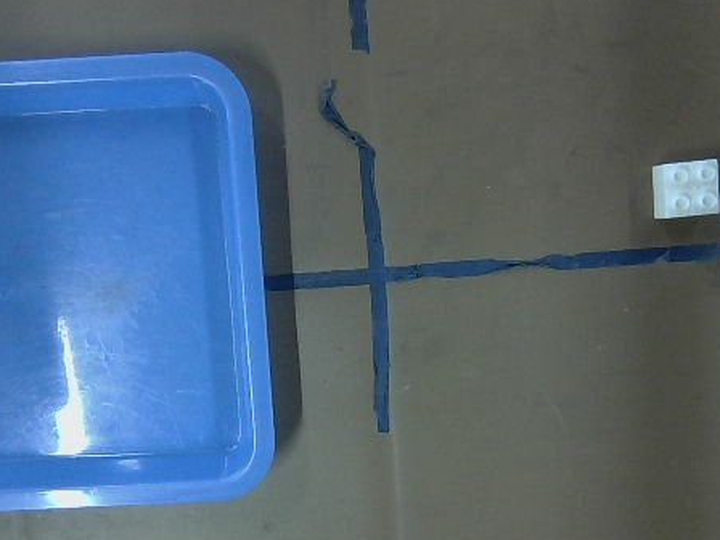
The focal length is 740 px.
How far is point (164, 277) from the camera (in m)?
0.464
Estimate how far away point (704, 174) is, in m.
0.431
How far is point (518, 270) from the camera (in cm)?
46.1
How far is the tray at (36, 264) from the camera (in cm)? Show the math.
True span: about 26.5 cm
Opposite edges: (38, 60), (61, 508)
Apparent span = sqrt((61 - 38)^2 + (508 - 60)^2) = 449 px
Depth = focal length * true span / apparent span = 740 * 26.5 / 449 = 43.7 cm
